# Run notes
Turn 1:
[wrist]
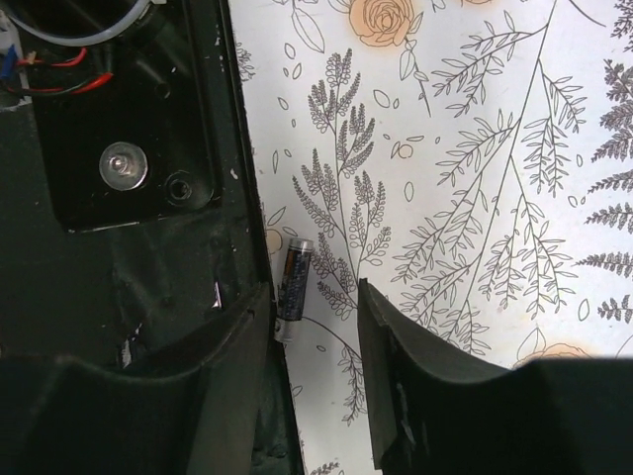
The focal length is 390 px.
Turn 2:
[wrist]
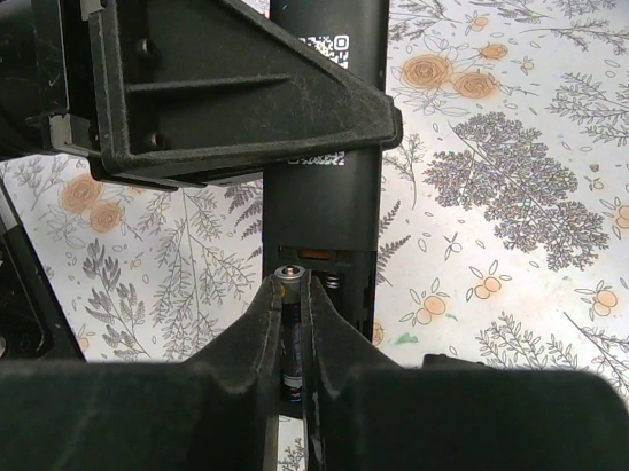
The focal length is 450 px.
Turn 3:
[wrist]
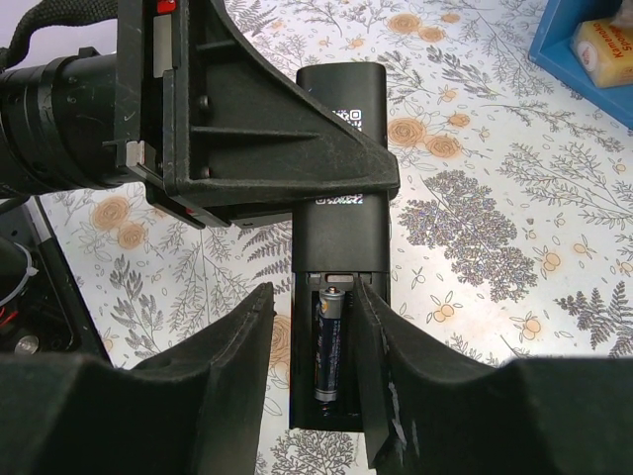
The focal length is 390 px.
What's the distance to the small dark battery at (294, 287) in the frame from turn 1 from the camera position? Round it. It's roughly 16 centimetres from the lens.
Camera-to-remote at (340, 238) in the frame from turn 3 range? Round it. Around 15 centimetres.
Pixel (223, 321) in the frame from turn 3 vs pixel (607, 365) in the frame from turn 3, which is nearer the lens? Pixel (607, 365) in the frame from turn 3 is closer.
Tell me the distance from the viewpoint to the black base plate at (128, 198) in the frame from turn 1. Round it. It's 16 centimetres away.
